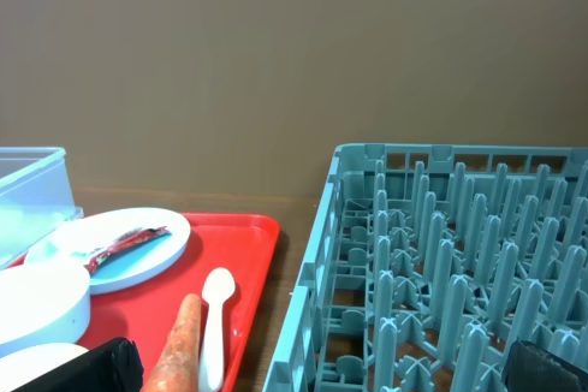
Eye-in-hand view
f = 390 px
**Question:** distance gripper fingertips→the carrot stick at (171, 388)?
**Answer:** 20.9 cm

**Question:** Say whether the spoon at (219, 284) is less than 20 cm from the pincer tips.
**Answer:** No

